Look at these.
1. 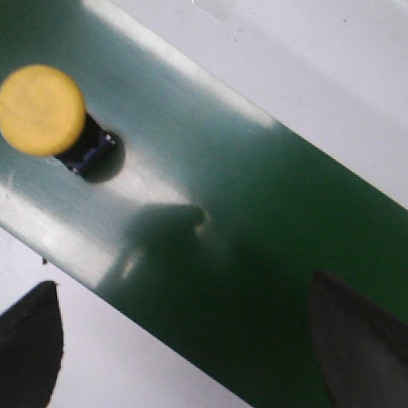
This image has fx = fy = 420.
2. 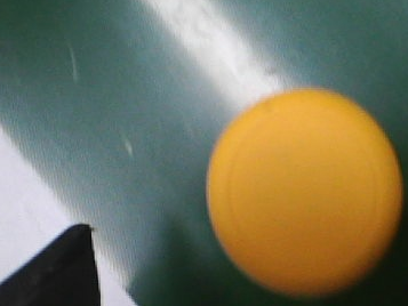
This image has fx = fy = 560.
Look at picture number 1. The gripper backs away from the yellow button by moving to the right.
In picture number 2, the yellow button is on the right.
